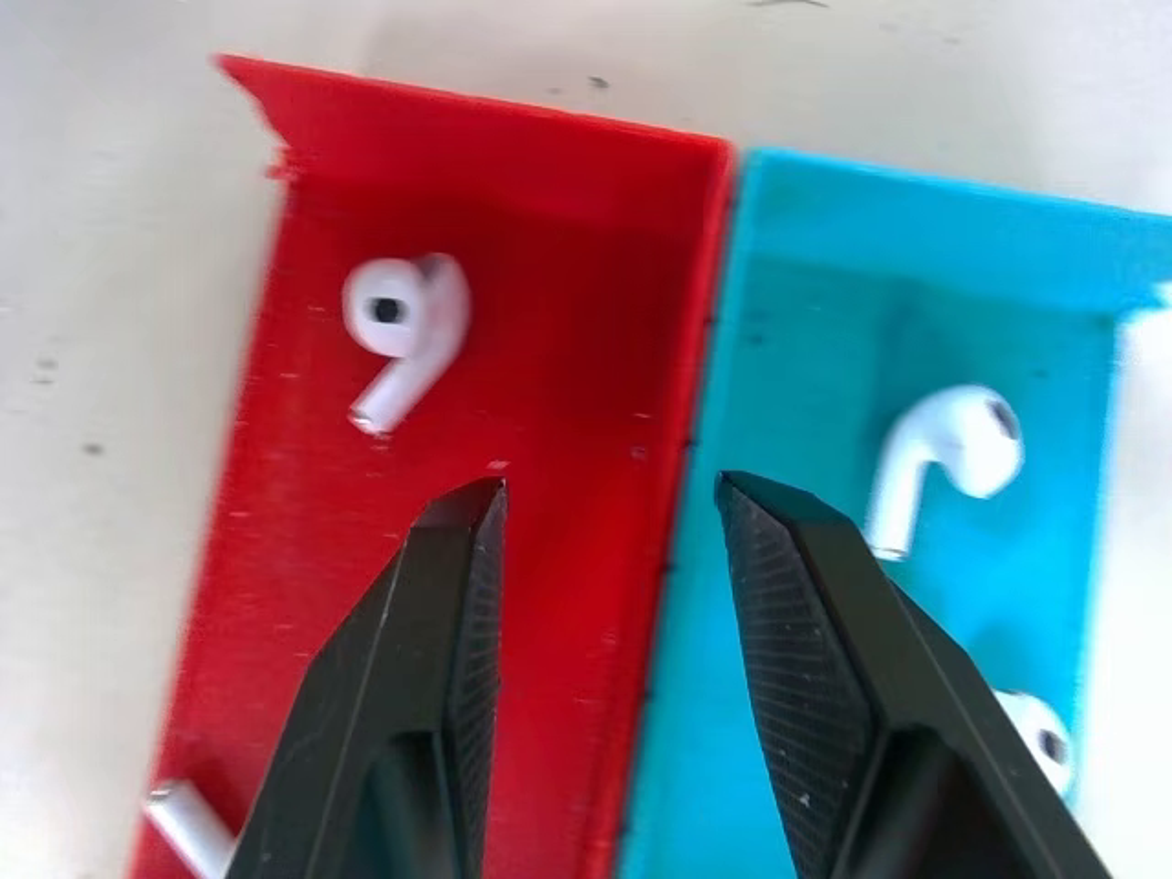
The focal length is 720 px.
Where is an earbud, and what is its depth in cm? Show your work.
Location: (962, 429)
Endpoints: (870, 509), (1009, 411)
Size in pixels = sqrt((1009 - 870)**2 + (509 - 411)**2) = 170 px
Physical size ~ 3.3 cm
Distance from the camera = focal length * physical size / size in pixels = 720 * 3.3 / 170 = 14.0 cm
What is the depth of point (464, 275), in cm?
16.0
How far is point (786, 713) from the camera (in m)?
0.076
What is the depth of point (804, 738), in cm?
7.1
